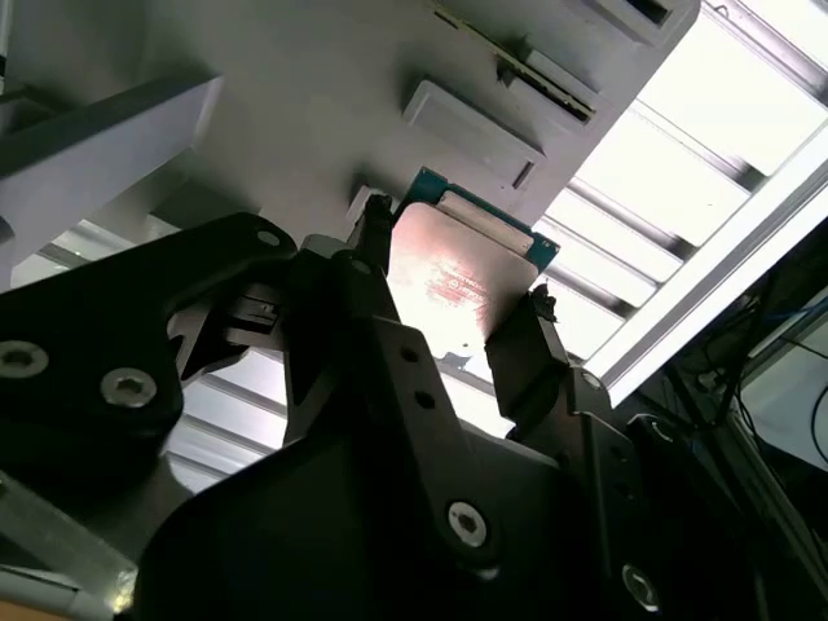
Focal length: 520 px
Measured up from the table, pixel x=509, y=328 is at 0.096 metres.
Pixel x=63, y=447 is 0.177 metres above the table.
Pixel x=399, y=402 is 0.161 metres above the table.
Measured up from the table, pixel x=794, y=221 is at 0.000 metres.
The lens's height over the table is 0.214 metres.
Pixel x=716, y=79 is 0.000 metres above the table.
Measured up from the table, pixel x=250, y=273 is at 0.130 metres.
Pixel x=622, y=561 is 0.178 metres above the table.
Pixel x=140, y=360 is 0.163 metres above the table.
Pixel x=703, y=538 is 0.166 metres above the table.
